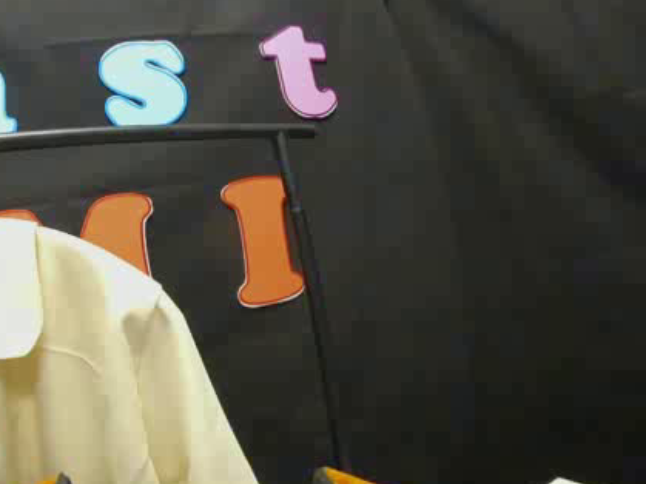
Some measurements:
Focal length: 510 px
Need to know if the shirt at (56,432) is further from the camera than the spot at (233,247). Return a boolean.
false
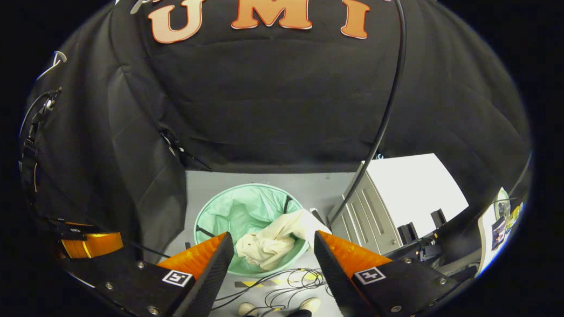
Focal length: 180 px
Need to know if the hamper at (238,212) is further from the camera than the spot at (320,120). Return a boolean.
false
